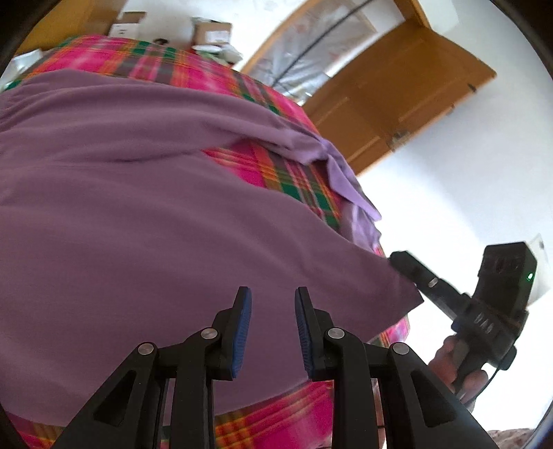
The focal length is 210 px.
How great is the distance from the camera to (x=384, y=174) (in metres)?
1.401

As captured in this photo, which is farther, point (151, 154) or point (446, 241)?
point (446, 241)

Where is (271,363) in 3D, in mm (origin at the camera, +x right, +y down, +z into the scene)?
(-3, 101, 151)

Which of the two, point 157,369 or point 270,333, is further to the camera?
point 270,333

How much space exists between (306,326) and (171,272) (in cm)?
10.4

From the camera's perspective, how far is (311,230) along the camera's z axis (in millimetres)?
247

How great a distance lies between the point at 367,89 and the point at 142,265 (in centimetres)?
181.4

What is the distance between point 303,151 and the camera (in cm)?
35.7

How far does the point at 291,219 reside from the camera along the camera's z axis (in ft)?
0.788

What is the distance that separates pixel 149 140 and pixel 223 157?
0.097 metres

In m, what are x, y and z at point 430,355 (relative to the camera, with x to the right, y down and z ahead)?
(1.220, 0.932, 1.150)

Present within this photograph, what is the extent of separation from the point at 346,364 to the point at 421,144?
5.442 ft

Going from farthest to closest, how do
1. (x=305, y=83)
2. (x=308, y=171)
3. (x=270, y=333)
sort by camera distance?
(x=305, y=83), (x=308, y=171), (x=270, y=333)

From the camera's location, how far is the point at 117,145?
0.143 meters

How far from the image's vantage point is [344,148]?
1.434m

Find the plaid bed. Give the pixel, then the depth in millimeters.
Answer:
(293, 179), 327 millimeters

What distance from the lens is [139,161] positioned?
160 mm

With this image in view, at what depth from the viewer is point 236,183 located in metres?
0.217
